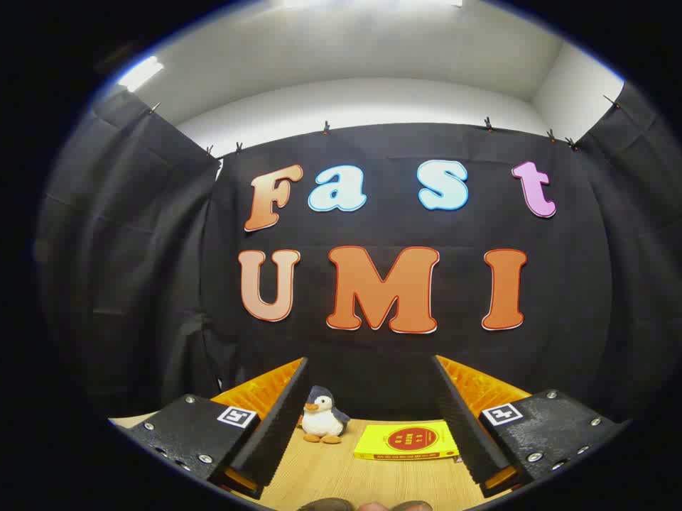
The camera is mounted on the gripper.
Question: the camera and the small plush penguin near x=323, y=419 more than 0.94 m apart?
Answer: No

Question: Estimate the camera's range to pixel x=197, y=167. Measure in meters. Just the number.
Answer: 1.118

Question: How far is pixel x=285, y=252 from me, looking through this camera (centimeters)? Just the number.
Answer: 92.2

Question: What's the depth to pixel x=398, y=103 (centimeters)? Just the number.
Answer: 97.5

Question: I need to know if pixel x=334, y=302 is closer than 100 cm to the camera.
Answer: Yes

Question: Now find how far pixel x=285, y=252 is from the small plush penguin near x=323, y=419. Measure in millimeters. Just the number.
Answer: 700

